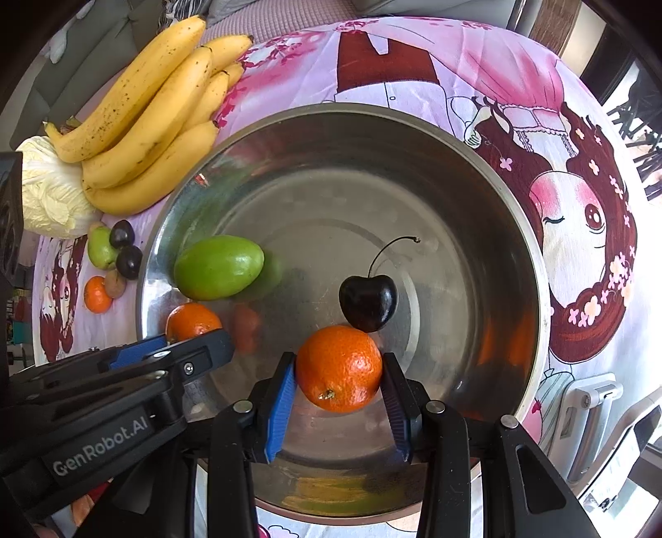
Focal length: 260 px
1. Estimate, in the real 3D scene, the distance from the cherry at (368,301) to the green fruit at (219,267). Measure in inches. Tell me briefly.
Roughly 3.1 inches in a straight line.
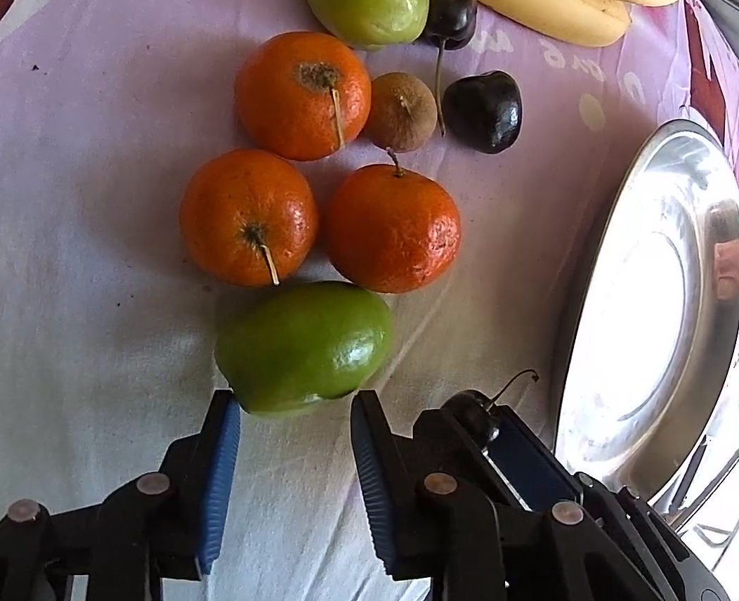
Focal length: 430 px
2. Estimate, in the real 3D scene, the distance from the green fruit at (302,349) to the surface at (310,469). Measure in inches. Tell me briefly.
Roughly 2.4 inches in a straight line.
